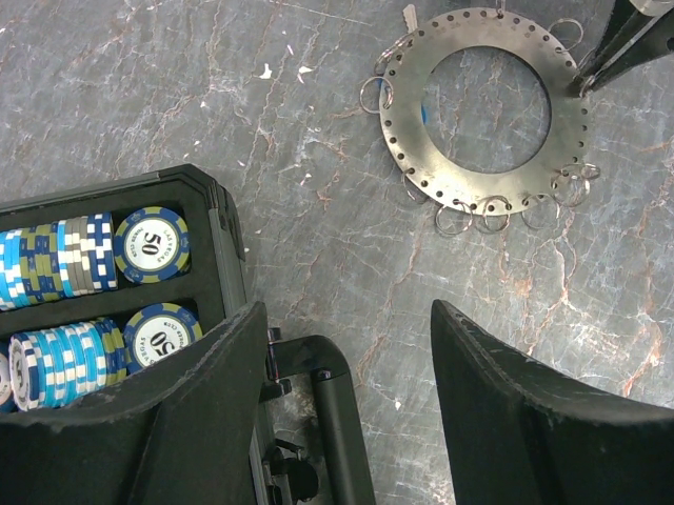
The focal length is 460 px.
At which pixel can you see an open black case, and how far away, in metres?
[219,225], 0.230 metres

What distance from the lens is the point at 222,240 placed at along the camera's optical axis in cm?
23.0

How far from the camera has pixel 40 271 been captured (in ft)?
0.72

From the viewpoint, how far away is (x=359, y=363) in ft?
0.90

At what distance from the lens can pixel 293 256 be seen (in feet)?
0.93

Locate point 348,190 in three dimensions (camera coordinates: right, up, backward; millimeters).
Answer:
(7, 39, -290)

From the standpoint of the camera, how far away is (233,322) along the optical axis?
0.403 feet

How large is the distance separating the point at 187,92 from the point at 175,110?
0.01 m

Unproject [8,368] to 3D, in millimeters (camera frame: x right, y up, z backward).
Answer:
(-165, -59, -233)

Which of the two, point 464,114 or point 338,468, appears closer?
point 338,468

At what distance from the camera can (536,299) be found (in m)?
0.28

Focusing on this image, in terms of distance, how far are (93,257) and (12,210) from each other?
5.9 centimetres

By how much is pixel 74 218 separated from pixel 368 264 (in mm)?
161

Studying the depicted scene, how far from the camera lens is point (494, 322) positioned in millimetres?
277

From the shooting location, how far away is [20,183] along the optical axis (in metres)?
0.29

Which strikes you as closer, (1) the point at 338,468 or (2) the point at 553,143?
(1) the point at 338,468

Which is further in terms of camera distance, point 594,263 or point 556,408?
point 594,263

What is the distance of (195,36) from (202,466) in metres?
0.29
